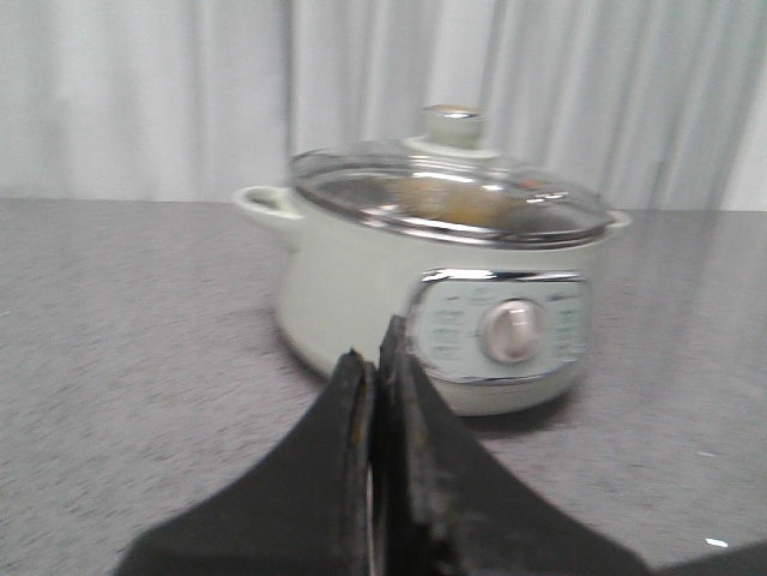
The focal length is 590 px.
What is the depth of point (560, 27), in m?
0.86
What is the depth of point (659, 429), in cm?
41.3
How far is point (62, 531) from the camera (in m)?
0.28
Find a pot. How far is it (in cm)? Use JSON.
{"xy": [440, 233], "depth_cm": 33.7}
